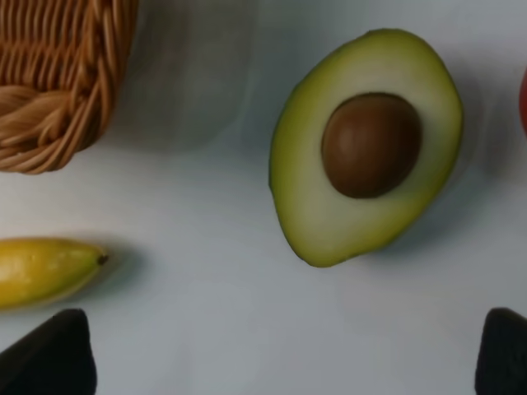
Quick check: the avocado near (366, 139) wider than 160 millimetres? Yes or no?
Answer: no
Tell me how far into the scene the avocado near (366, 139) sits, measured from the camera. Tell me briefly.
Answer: Roughly 173 millimetres.
